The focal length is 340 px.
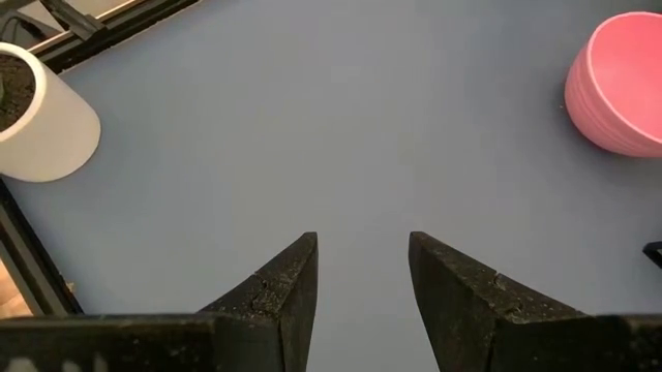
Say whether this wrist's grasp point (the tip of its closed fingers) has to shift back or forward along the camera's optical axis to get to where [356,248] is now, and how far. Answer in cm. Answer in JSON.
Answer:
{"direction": "forward", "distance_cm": 20.6}

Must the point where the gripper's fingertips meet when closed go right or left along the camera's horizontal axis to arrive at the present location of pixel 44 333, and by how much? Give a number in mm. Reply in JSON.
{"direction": "left", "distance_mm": 40}

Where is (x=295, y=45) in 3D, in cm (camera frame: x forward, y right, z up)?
(38.1, -4.5, 16.3)

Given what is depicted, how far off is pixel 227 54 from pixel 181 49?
0.166ft

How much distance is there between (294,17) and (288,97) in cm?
11.1

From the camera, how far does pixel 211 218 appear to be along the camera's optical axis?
1.034 feet

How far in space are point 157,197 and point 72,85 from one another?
16.0cm

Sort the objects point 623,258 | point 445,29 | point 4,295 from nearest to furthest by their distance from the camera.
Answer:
1. point 4,295
2. point 623,258
3. point 445,29

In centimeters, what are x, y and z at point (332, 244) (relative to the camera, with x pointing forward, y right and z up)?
(31.6, -0.2, -5.3)

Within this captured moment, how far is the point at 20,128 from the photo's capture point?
250mm

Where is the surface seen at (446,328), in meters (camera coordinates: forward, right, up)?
(0.079, 0.027, -0.033)

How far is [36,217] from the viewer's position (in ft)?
0.998

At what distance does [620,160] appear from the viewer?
0.365 metres

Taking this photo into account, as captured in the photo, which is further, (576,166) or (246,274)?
(576,166)

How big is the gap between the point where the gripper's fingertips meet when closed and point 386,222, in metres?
0.220

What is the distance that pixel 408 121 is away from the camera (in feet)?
1.185

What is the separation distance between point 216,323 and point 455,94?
1.284ft

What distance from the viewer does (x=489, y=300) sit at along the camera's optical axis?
6.3cm

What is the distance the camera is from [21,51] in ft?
0.878

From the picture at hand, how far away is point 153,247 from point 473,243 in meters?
0.301

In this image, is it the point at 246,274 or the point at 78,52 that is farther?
the point at 78,52

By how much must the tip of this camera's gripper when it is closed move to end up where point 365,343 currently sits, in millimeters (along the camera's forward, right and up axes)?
(182, 17, -117)

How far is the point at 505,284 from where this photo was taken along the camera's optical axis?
0.069m

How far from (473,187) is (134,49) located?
39.4 cm

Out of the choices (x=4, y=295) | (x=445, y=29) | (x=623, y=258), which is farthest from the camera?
(x=445, y=29)

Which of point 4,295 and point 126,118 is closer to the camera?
point 4,295

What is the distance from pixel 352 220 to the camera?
32.4 centimetres
